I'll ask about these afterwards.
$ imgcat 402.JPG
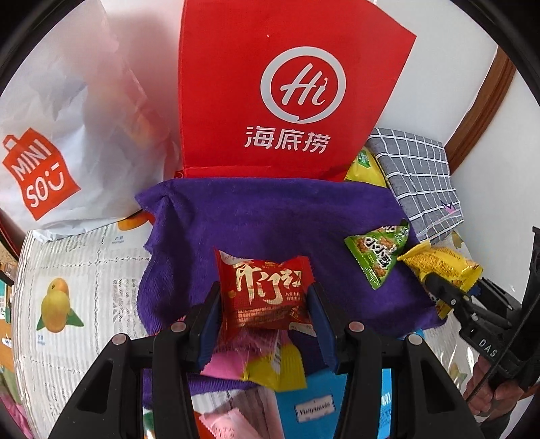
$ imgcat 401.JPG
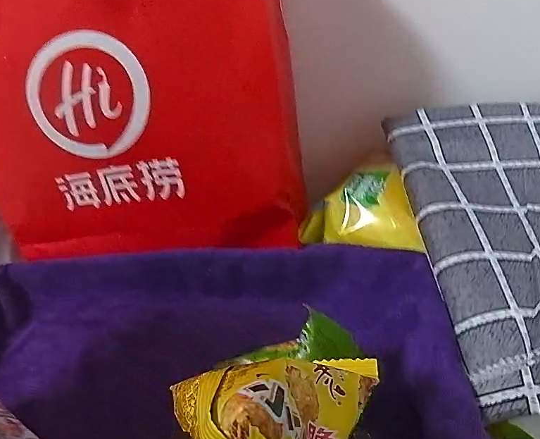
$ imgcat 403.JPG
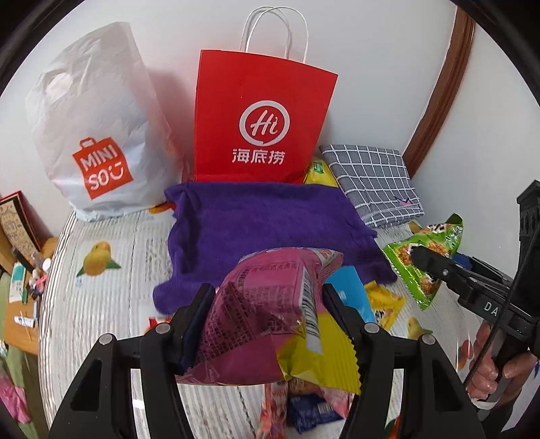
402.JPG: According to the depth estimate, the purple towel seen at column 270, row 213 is 26 centimeters from the camera.
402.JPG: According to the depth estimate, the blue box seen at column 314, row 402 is 10 centimeters from the camera.
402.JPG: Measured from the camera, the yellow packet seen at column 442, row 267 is 14 centimeters away.
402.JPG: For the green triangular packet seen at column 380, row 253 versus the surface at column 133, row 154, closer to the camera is the surface at column 133, row 154.
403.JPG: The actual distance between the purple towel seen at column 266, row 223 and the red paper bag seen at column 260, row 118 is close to 18 centimeters.
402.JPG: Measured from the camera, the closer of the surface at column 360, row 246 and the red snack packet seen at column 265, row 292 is the red snack packet seen at column 265, row 292.
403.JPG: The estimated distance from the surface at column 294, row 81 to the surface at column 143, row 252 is 36 centimeters.
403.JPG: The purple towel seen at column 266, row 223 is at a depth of 37 centimeters.
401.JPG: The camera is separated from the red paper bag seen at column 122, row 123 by 25 centimeters.
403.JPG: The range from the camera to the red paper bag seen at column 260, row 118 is 30 centimeters.
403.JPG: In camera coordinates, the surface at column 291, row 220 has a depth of 39 centimeters.
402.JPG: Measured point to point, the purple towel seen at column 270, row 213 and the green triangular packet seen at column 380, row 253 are 14 centimeters apart.
